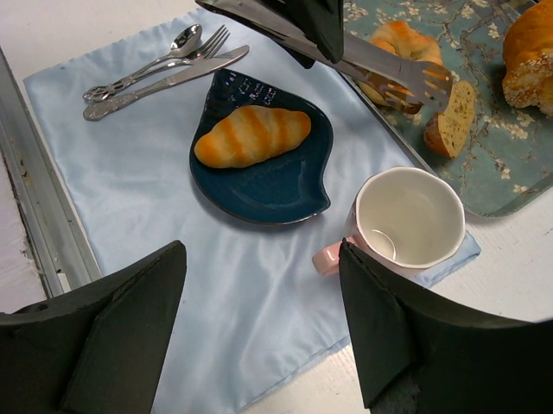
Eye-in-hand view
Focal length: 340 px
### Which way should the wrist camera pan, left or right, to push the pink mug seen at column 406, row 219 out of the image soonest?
Left.

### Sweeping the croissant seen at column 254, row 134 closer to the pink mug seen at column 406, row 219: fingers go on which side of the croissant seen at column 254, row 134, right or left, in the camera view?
Left.

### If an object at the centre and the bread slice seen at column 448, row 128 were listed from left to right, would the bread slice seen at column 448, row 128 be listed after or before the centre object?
After.

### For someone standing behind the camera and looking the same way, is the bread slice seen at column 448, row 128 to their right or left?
Right.

